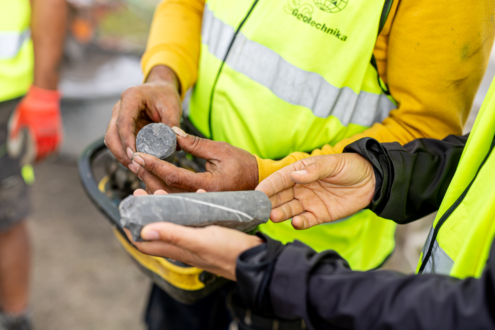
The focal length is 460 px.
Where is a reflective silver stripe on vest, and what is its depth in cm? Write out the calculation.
Pixel: (292, 78)
Edges: (201, 32), (381, 121)
Size in the image = √((381 - 201)² + (121 - 32)²) = 201 px
Physical size ≈ 33.4 cm
Distance from the camera = focal length · physical size / size in the image = 460 · 33.4 / 201 = 76.4 cm
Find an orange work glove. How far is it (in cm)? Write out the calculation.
Pixel: (36, 125)
Edges: (24, 163), (46, 89)
Size in the image = √((46 - 24)² + (163 - 89)²) = 77 px
Physical size ≈ 21.6 cm
Distance from the camera = focal length · physical size / size in the image = 460 · 21.6 / 77 = 129.0 cm
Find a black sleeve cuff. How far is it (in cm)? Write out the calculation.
Pixel: (257, 273)
Edges: (251, 309), (264, 234)
Size in the image = √((264 - 251)² + (309 - 234)²) = 76 px
Physical size ≈ 9.4 cm
Distance from the camera = focal length · physical size / size in the image = 460 · 9.4 / 76 = 56.9 cm
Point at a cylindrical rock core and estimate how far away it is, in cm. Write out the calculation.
Pixel: (196, 209)
Edges: (120, 212), (270, 208)
Size in the image = √((270 - 120)² + (212 - 208)²) = 150 px
Physical size ≈ 20.9 cm
Distance from the camera = focal length · physical size / size in the image = 460 · 20.9 / 150 = 64.1 cm
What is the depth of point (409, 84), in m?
0.727
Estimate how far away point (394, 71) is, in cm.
73.7
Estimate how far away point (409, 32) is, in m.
0.697
